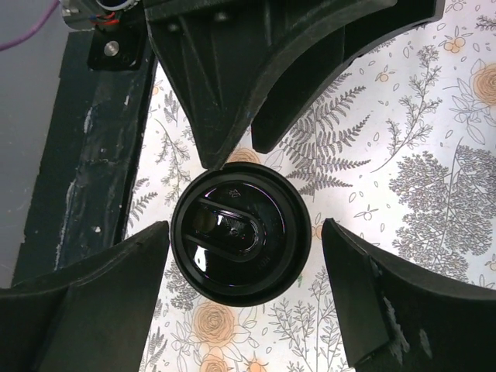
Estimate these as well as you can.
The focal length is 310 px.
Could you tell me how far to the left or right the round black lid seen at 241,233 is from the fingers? Looks like 0.3 centimetres to the left.
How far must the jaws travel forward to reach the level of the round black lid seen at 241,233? Approx. 1.3 centimetres.
